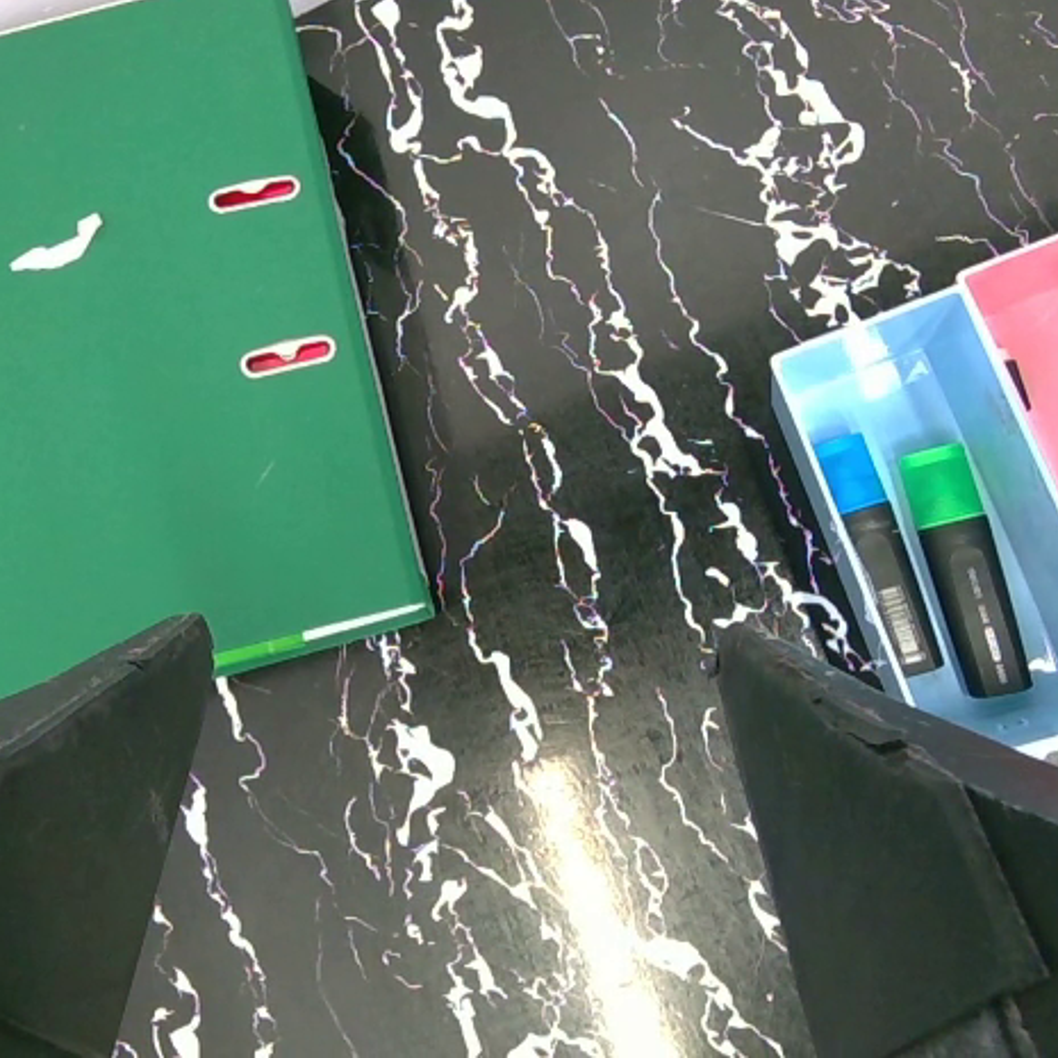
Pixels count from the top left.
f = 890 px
Does moving the green binder at <21, 465> leftward, as the camera sees it, eat into the gap between it and the blue-capped marker at <845, 460>?
No.

Is the end light blue bin at <915, 381> most distant from the right or left edge of the photo?
Left.

If the blue-capped marker at <845, 460> and the green binder at <21, 465> swapped places, which one would move rightward in the picture, the green binder at <21, 465> or the blue-capped marker at <845, 460>?
The green binder.

